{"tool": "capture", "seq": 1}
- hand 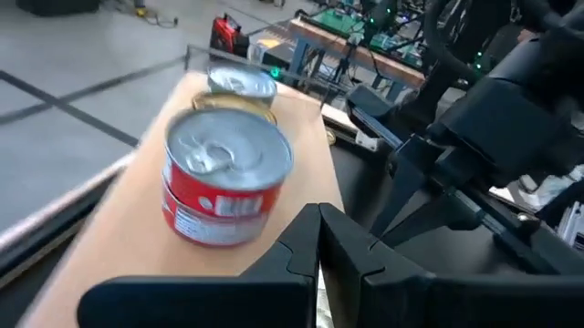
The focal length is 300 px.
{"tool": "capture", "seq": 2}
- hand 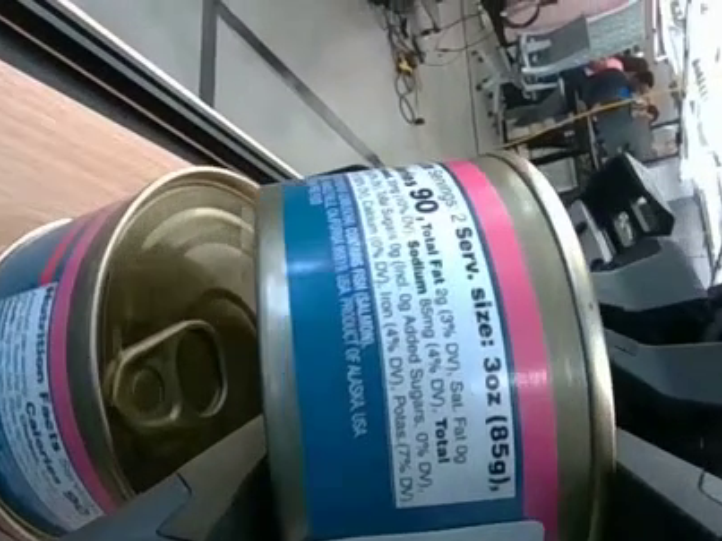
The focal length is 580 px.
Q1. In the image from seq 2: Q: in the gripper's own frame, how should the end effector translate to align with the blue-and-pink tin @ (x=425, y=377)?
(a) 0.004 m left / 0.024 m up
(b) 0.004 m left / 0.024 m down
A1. a

